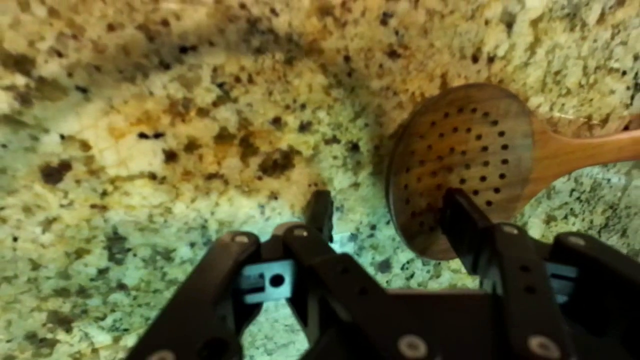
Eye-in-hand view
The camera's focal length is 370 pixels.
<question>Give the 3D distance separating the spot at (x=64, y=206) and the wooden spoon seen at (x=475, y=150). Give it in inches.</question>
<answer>approx 6.6 in</answer>
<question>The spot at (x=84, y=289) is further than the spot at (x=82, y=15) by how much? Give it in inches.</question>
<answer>About 1.1 in further away.</answer>
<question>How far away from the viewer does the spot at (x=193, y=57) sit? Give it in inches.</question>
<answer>That's 5.1 in.</answer>
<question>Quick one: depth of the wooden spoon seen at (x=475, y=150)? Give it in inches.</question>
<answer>Approximately 6.5 in.</answer>
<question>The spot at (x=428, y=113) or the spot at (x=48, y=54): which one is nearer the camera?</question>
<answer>The spot at (x=48, y=54) is closest.</answer>
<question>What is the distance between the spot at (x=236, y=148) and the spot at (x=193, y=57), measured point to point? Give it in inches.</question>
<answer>Roughly 1.4 in.</answer>
